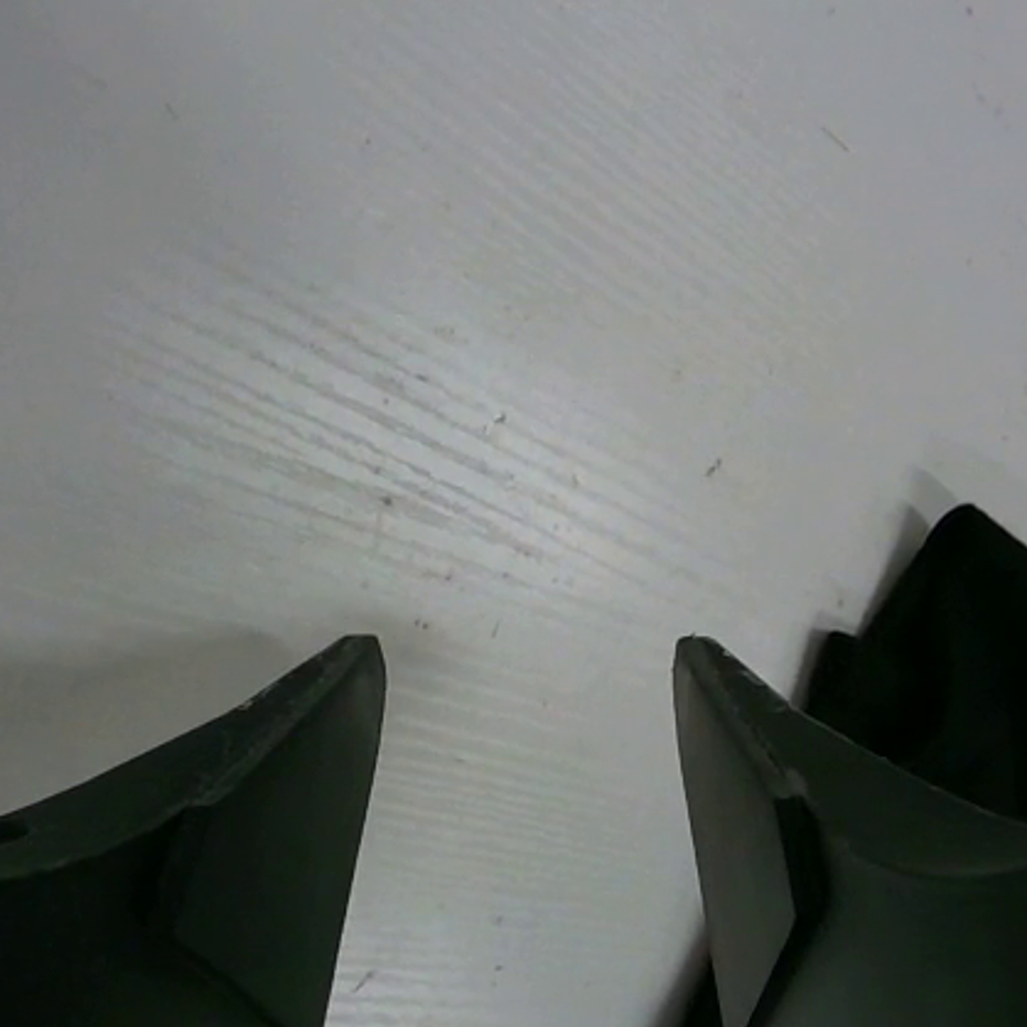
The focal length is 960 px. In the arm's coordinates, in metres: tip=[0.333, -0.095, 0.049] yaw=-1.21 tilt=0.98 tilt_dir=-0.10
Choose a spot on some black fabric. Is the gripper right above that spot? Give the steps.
Black fabric: at (991, 676)
Going straight down, the gripper lands at: (418, 635)
Error right in the image ≈ 0.169 m
Error up in the image ≈ -0.024 m
Image right, in the arm's axes = (cos(yaw), sin(yaw)) = (cos(-1.21), sin(-1.21)) = (0.353, -0.936)
Image up, in the arm's axes = (-sin(yaw), cos(yaw)) = (0.936, 0.353)
Move = error right * image right + error up * image up = 0.169 * (0.353, -0.936) + (-0.024) * (0.936, 0.353) = (0.037, -0.167) m
Goal = tip + move = (0.333, -0.095) + (0.037, -0.167) = (0.370, -0.262) m
Distance to move = sqrt(0.037^2 + (-0.167)^2) = 0.171 m
Lined up (within 0.02 m)? 0.171 >= 0.02, so no
